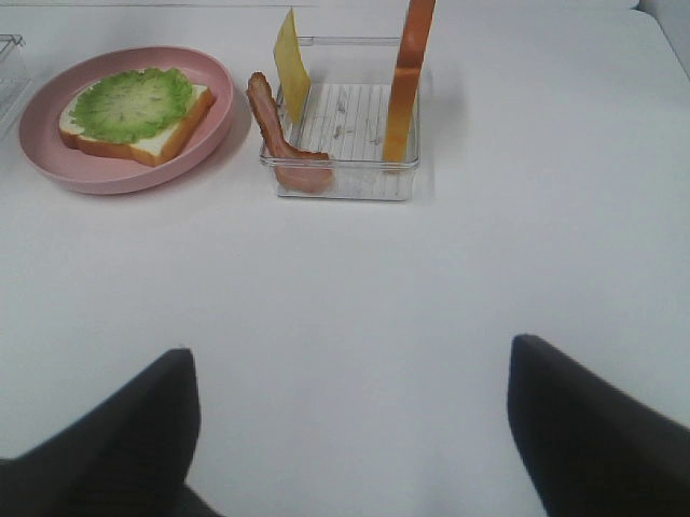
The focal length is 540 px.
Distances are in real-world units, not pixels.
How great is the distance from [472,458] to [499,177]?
252 millimetres

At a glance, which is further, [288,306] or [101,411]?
[288,306]

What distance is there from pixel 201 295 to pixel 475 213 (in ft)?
0.773

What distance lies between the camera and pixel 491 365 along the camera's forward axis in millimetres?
371

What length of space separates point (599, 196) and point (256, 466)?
35.1 centimetres

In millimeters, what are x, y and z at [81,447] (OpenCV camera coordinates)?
(-38, 30, 79)

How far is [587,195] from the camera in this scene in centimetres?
46.8

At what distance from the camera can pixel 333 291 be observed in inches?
16.33

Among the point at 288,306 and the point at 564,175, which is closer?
the point at 288,306

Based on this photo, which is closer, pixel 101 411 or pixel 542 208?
pixel 101 411

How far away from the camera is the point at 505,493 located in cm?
31.9

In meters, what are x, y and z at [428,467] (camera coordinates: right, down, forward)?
(0.050, 0.139, 0.330)

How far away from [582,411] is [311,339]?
310mm

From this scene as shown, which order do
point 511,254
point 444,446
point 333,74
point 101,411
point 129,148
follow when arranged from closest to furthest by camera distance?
1. point 101,411
2. point 444,446
3. point 511,254
4. point 129,148
5. point 333,74

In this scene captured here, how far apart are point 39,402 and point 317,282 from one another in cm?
20.6

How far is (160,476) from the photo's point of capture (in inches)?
3.85

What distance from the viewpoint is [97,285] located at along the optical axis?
16.77 inches

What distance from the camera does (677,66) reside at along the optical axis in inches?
22.86

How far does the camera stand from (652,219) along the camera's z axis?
0.448 metres

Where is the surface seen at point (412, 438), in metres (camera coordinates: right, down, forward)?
(0.042, 0.126, 0.341)

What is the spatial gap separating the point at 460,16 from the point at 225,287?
1.495 ft

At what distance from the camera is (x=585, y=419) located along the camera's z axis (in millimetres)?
87

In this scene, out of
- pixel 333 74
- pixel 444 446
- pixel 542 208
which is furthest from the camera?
pixel 333 74
